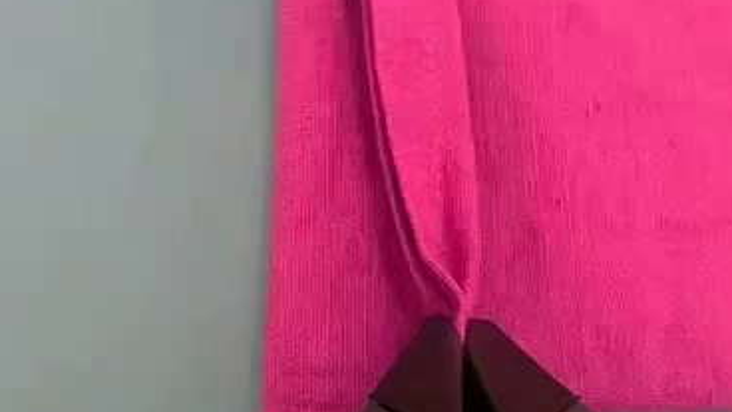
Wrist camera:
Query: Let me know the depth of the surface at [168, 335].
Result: Maybe 13.7 cm.
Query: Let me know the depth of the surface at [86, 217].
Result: Maybe 14.7 cm.
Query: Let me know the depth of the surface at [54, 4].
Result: Maybe 17.2 cm.
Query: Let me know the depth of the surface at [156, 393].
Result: Maybe 13.1 cm.
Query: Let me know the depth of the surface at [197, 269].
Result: Maybe 14.3 cm.
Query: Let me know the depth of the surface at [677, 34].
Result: Maybe 16.6 cm.
